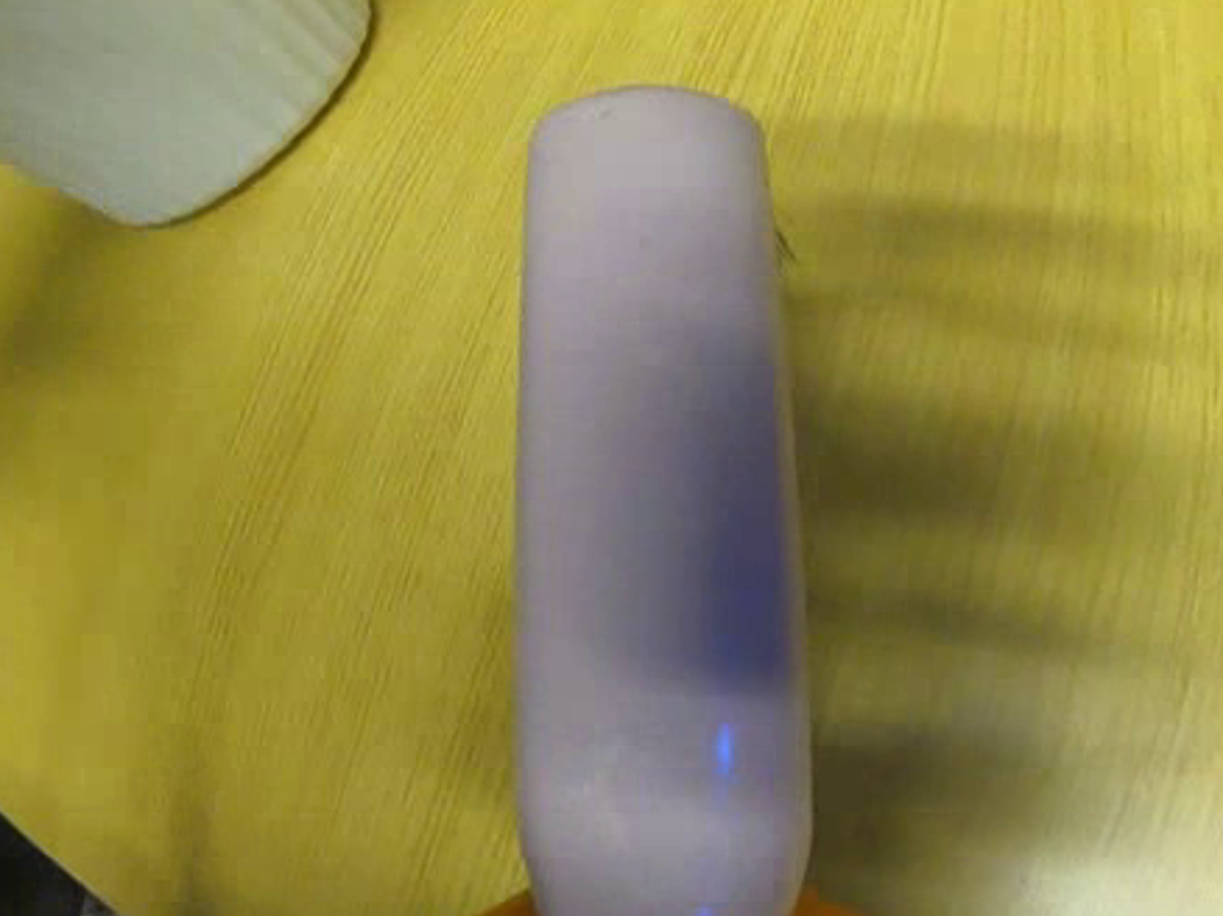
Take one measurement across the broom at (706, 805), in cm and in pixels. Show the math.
Real size ≈ 3.2 cm
Opposite edges: (517, 810), (810, 803)
Size in pixels = √((810 - 517)² + (810 - 803)²) = 293 px
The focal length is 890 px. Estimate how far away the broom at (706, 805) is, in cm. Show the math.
Depth = focal length · real size / size in pixels = 890 · 3.2 / 293 = 9.7 cm
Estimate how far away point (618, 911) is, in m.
0.090
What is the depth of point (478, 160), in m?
0.202
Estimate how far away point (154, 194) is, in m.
0.221
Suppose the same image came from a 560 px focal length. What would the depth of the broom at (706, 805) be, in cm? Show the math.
Depth = focal length · real size / size in pixels = 560 · 3.2 / 293 = 6.1 cm
